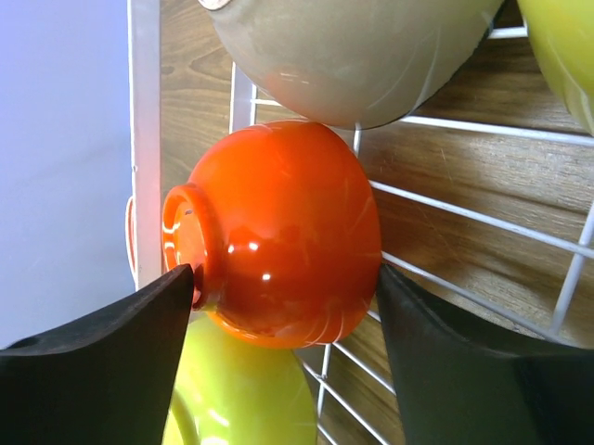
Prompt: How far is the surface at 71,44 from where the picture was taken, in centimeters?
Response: About 54.6 centimeters.

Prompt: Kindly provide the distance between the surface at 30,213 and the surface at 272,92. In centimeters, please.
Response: About 62.7 centimeters apart.

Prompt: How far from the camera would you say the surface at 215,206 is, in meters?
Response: The surface at 215,206 sits about 0.133 meters away.

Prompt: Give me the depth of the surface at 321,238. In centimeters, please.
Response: It's roughly 12.8 centimeters from the lens.

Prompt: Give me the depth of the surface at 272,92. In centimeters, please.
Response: Looks like 13.0 centimeters.

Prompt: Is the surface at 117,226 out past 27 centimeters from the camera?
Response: Yes.

